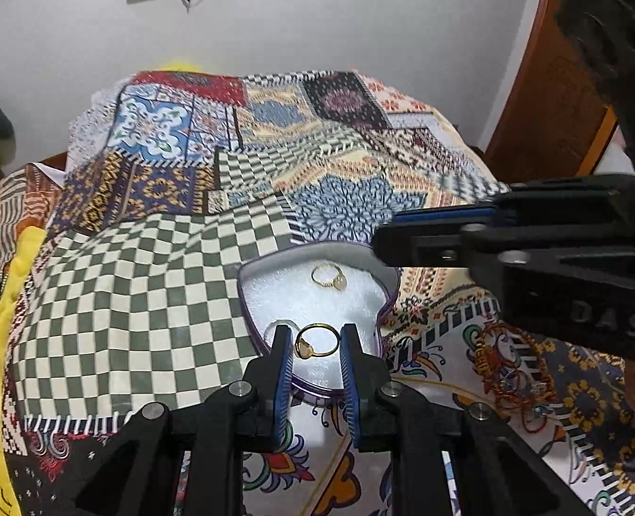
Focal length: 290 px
camera distance: the spot at pixel 529,205 less than the spot at pixel 406,400? (Y/N)
=> N.
How far is the spot at pixel 529,205 away from the spot at pixel 256,56? No need to be exact. Spell it out.
=> One thousand three hundred sixteen millimetres.
distance camera the spot at pixel 458,117
No need to be exact. Spell it out.
=> One thousand six hundred forty-seven millimetres.
What distance separates the spot at pixel 279,462 from the camera? No need to be exact. Spell it out.
=> One hundred twenty-seven millimetres.
Need to know if the spot at pixel 127,210 is further from the camera than the spot at pixel 374,249. (Y/N)
=> Y.
